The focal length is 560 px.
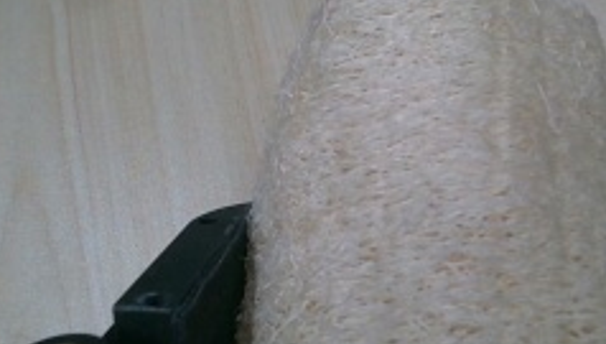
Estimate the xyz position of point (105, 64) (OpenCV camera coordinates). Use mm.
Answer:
(-57, -31, 173)

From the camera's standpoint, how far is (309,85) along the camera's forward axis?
7.2 cm

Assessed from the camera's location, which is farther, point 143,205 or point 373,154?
point 143,205

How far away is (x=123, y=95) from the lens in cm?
16.6

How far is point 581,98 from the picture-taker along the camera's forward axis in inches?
2.56

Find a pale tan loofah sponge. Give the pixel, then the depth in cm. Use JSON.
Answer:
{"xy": [449, 228], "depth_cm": 5.4}

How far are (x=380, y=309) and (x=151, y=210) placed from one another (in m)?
0.104

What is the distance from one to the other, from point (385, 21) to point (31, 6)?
0.158m

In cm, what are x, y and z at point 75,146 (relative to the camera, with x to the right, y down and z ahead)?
(-6.1, -0.7, 16.0)

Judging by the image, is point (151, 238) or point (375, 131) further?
point (151, 238)

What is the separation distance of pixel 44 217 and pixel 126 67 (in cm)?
4.9

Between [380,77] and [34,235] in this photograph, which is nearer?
[380,77]

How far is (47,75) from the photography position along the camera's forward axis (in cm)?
17.4

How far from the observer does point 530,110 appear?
6.1 centimetres

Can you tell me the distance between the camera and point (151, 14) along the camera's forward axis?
0.180 m

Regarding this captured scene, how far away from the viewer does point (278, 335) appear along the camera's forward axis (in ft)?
0.191

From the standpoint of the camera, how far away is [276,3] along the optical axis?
0.174 metres

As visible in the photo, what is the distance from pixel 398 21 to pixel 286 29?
0.343 feet
